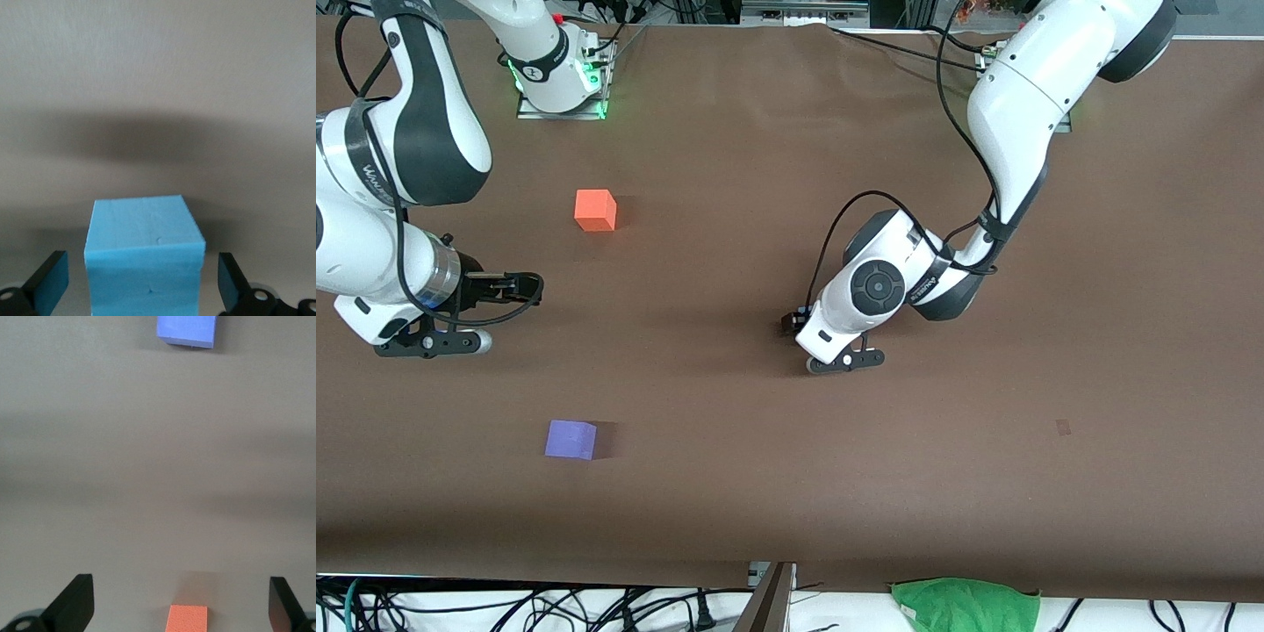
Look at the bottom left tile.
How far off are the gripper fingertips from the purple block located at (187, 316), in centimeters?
26.6 centimeters
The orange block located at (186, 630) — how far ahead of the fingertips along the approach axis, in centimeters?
25.6 centimeters
